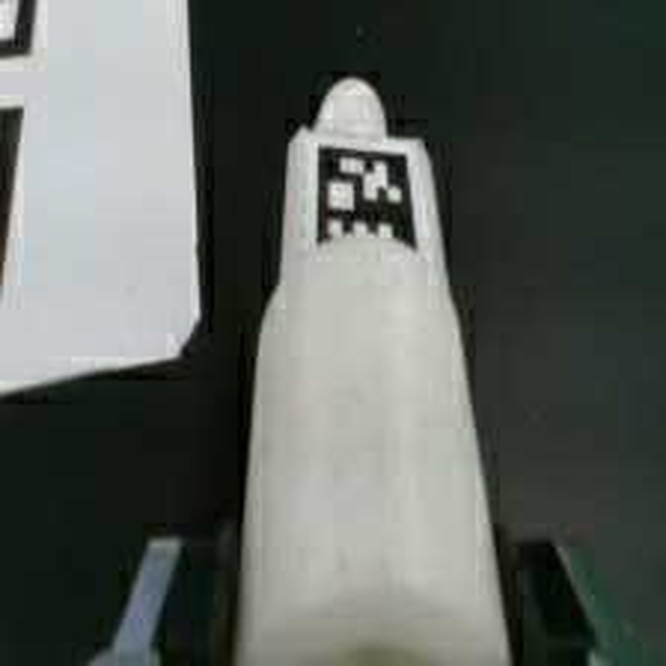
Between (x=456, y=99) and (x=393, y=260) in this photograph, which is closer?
(x=393, y=260)

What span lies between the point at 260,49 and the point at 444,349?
0.108m

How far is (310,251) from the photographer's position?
3.17 inches

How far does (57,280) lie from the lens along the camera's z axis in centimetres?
12.0

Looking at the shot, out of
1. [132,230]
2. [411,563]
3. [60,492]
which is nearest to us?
[411,563]

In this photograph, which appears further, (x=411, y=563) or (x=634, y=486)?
(x=634, y=486)

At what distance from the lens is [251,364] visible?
0.118 metres

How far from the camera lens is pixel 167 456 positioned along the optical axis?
109mm

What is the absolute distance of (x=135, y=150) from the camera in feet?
0.450

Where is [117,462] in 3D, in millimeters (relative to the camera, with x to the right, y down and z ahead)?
(-50, 17, 108)

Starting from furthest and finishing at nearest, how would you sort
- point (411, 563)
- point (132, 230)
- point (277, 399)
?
point (132, 230)
point (277, 399)
point (411, 563)

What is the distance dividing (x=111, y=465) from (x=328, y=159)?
0.065 meters

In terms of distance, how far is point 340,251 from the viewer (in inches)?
3.13

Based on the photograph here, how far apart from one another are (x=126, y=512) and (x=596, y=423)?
0.115m

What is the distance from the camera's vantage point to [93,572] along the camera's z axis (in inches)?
3.91

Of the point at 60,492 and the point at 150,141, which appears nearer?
the point at 60,492

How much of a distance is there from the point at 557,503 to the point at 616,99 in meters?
0.100

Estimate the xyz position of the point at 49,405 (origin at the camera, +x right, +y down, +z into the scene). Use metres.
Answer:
(-0.067, 0.010, 0.110)

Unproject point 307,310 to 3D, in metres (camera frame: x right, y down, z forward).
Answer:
(-0.005, -0.002, 0.076)

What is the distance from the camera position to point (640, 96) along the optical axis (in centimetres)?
17.0

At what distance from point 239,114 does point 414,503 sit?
0.112 meters

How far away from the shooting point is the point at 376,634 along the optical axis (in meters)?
0.050

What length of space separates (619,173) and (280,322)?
0.131 meters
